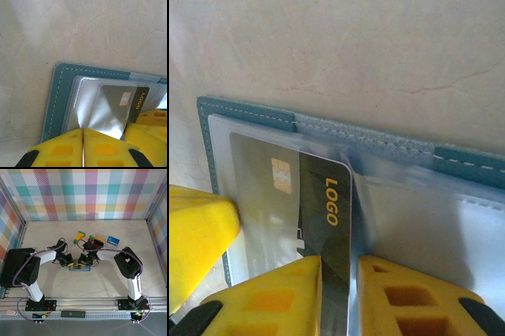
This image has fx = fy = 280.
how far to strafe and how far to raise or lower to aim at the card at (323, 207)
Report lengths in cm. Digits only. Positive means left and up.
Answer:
[+0.5, +2.3]
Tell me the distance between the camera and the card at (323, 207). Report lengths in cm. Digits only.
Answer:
8.5
